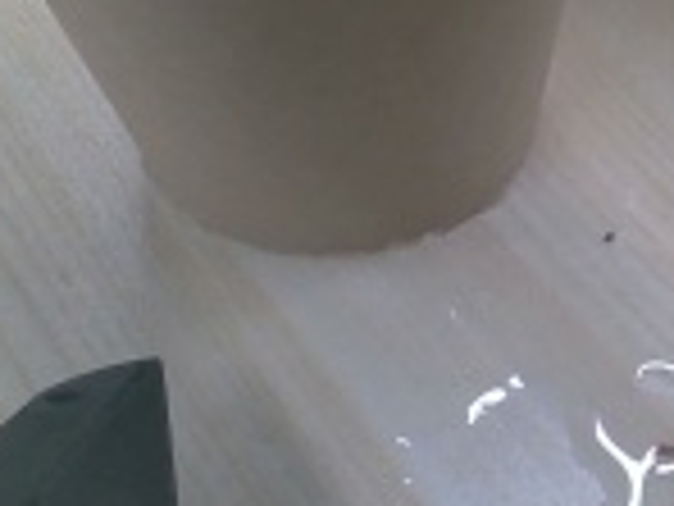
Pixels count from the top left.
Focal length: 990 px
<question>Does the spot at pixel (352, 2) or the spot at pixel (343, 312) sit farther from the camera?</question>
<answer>spot at pixel (343, 312)</answer>
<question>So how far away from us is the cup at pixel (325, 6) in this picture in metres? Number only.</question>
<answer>0.087</answer>
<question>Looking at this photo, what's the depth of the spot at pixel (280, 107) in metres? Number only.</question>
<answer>0.099</answer>
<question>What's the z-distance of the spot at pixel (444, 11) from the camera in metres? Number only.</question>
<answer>0.091</answer>
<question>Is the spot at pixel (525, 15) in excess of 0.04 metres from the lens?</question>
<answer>yes</answer>
